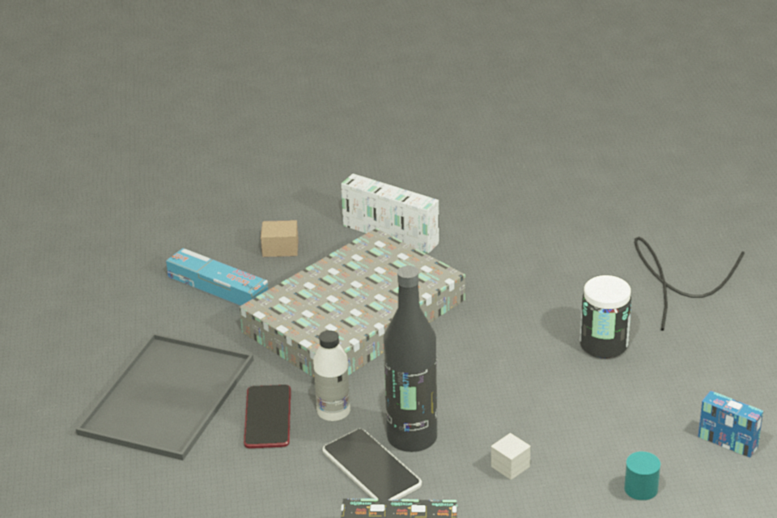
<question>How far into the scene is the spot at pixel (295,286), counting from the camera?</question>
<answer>around 2.57 m</answer>
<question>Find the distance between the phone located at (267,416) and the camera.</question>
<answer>around 2.37 m</answer>
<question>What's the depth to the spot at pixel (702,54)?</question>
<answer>around 3.32 m</answer>
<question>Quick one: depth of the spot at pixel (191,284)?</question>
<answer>around 2.66 m</answer>
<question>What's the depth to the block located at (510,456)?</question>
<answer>around 2.23 m</answer>
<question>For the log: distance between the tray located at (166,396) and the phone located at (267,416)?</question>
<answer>around 0.17 m</answer>
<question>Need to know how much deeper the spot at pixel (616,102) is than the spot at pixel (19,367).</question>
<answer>around 0.66 m</answer>
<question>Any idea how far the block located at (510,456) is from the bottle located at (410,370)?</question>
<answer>around 0.19 m</answer>
